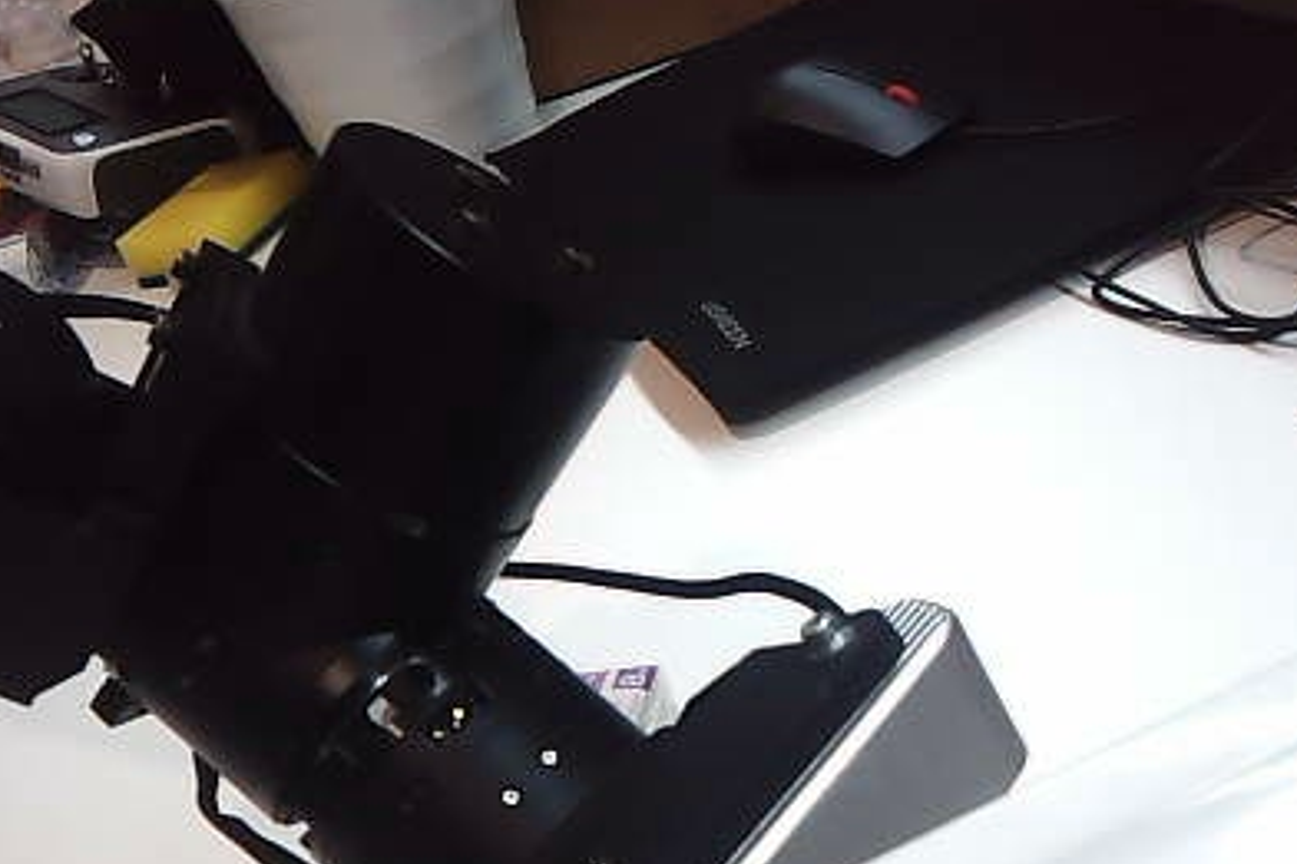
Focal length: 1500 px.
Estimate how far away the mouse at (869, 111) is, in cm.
67.7
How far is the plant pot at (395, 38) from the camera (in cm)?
82.3
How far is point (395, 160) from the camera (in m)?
0.241
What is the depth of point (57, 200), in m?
0.927
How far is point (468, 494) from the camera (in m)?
0.243
